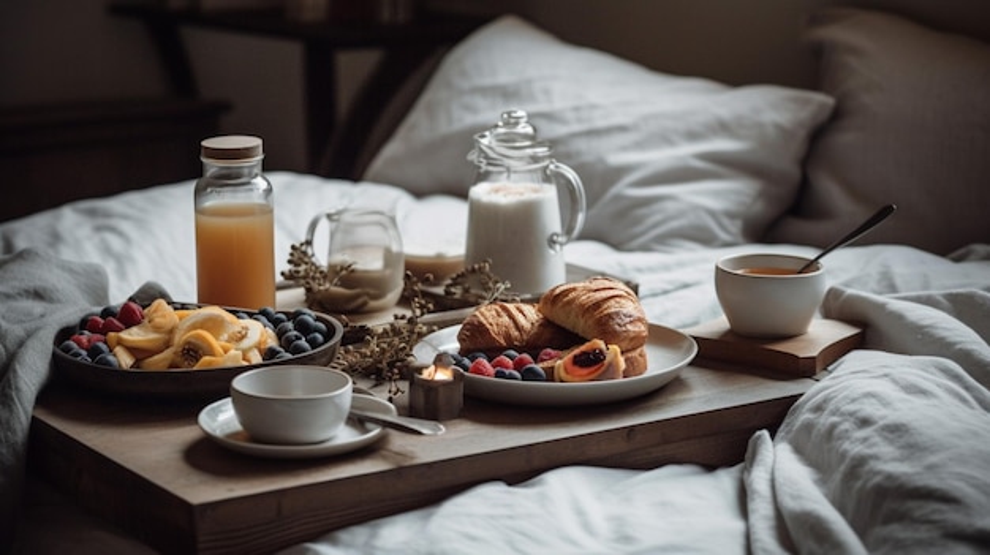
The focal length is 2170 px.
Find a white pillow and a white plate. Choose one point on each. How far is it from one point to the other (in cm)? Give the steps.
White pillow: at (614, 136), depth ≈ 284.1 cm
White plate: at (574, 394), depth ≈ 192.4 cm
Offset in the image plane ≈ 30.0 cm
Depth offset = 284.1 − 192.4 = 91.7 cm
Total distance = √(offset in the image plane² + depth offset²) = √(30.0² + 91.7²) = 96.5 cm
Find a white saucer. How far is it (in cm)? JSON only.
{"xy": [334, 446], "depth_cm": 179.1}
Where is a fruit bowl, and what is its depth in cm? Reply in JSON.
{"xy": [179, 377], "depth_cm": 190.5}
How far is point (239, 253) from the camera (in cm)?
214.7
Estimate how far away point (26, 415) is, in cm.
190.5
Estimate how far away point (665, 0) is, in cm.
339.0
